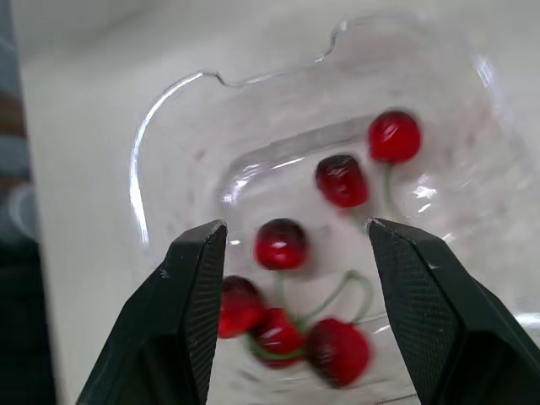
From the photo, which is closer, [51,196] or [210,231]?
[210,231]

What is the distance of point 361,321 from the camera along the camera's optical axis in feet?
0.593

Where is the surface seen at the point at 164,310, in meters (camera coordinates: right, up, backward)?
(-0.020, -0.020, -0.061)

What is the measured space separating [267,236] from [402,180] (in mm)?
88

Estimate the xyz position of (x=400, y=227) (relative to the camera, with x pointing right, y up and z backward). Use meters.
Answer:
(0.036, -0.007, -0.090)

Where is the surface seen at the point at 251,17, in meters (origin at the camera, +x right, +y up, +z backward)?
(-0.013, 0.132, -0.231)

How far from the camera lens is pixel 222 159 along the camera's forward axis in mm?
218

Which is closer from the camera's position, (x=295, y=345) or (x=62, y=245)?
(x=295, y=345)

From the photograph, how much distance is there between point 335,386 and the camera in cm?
14.3

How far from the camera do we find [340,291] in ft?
0.614

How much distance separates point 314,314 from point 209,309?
0.123 m

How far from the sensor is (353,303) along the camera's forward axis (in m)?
0.184

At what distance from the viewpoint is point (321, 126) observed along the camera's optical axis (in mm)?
210

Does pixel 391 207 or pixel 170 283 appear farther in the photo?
pixel 391 207

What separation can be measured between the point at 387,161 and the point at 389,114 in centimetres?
2.6

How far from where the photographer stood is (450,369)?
0.061 meters

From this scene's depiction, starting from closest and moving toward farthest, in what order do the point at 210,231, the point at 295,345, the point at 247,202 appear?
the point at 210,231 → the point at 295,345 → the point at 247,202

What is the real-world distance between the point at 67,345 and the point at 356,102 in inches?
9.79

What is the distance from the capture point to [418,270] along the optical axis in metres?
0.071

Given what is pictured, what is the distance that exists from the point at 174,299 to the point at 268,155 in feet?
0.523

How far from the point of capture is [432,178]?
0.190 m

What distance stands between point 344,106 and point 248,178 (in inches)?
3.01

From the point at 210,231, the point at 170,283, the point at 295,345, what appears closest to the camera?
the point at 170,283
